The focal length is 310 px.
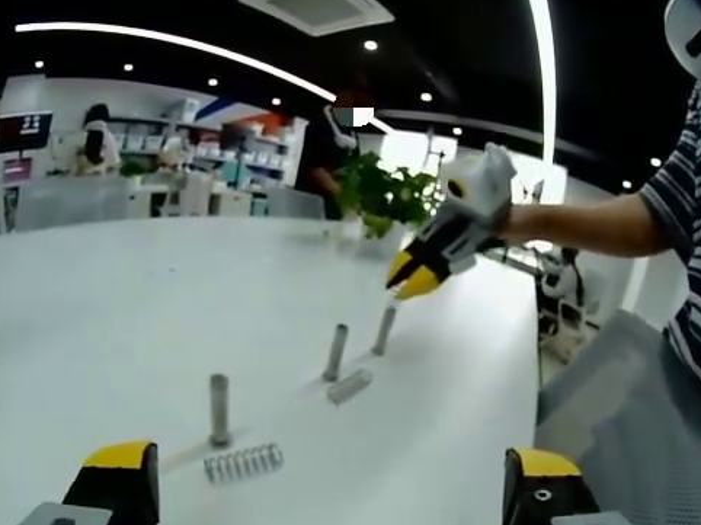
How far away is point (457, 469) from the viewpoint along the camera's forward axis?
19.6cm

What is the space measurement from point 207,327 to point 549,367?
2.761 m

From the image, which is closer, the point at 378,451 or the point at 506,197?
the point at 378,451

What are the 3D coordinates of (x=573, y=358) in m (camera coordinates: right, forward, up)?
(0.313, 0.331, -0.119)

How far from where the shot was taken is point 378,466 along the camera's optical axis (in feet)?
0.624

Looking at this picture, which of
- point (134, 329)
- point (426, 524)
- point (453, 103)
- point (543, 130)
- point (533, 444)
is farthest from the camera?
point (453, 103)

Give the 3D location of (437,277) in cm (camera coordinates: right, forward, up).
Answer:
(9.3, 32.2, -1.4)

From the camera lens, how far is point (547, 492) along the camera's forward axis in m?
0.057

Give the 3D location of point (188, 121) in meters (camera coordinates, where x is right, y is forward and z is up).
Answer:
(-2.501, 4.054, 2.339)

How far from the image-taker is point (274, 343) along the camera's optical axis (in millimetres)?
335

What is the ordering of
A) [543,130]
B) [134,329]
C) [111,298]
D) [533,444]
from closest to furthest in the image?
[533,444] → [134,329] → [111,298] → [543,130]

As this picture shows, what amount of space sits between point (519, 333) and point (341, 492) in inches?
20.96

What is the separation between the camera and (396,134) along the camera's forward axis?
16.890 feet

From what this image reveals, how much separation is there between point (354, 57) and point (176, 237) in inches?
156.53

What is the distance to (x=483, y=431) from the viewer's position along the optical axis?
0.248 meters

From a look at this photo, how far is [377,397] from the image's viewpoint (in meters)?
0.277

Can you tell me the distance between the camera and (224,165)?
156.02 inches

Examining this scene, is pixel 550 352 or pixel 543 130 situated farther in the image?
pixel 543 130

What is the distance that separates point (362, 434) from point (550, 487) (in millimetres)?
186

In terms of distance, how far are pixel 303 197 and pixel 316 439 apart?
1453 millimetres

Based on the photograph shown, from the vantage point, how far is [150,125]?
3.616m

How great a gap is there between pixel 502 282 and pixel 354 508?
112.0cm
